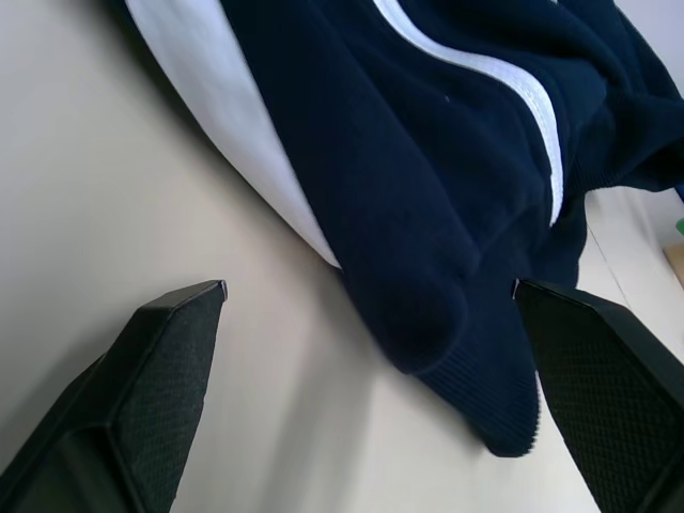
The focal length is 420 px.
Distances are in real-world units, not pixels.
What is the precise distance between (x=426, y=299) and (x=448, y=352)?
0.01m

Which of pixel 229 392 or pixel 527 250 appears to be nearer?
pixel 229 392

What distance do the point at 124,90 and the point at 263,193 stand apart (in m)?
0.05

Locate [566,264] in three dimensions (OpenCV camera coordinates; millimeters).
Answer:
(119, 4, 216)

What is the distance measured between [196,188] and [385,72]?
0.07m

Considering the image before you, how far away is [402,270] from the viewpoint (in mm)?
107

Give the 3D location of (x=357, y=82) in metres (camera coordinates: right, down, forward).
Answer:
(0.005, -0.043, 0.105)

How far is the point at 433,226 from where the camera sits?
4.32 inches

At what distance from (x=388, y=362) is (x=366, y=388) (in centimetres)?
1.3

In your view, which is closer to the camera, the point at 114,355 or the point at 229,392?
the point at 114,355

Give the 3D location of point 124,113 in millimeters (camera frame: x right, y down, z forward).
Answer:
(-57, -39, 113)

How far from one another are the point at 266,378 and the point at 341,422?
0.03 meters

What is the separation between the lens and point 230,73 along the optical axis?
4.14 inches

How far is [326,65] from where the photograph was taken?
0.10 metres

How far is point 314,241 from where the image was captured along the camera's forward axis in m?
0.11

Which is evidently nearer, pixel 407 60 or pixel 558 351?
pixel 558 351

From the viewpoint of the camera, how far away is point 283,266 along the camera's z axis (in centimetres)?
12.9

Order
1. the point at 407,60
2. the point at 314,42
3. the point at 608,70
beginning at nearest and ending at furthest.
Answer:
1. the point at 314,42
2. the point at 407,60
3. the point at 608,70

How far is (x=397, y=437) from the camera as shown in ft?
0.44

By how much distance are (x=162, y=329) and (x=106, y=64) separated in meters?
0.09

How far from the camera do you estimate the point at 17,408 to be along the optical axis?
3.09 inches

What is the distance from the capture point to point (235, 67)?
105 millimetres

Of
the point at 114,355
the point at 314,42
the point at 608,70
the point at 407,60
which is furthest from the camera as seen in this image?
the point at 608,70
